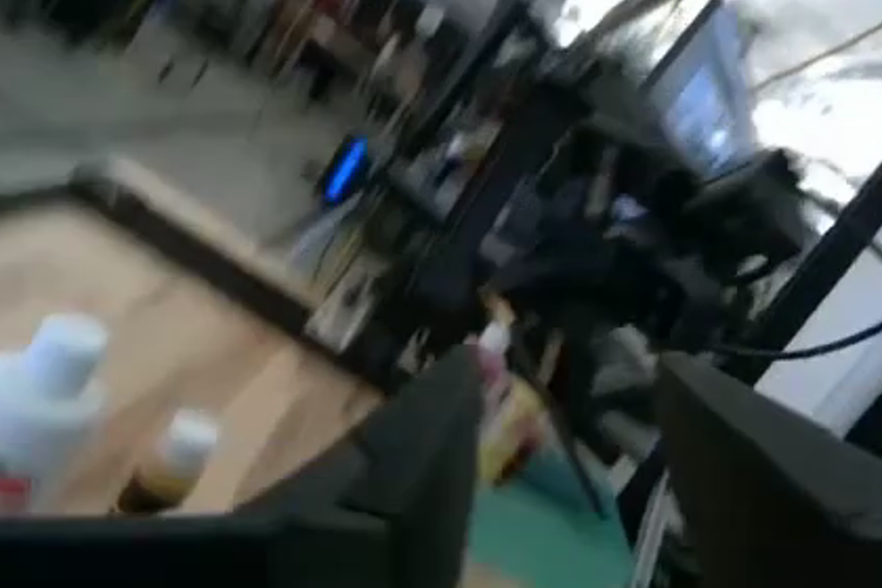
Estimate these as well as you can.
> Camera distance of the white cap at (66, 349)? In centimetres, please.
26.4
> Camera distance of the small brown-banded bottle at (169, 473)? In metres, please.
0.371
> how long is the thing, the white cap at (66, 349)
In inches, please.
1.4
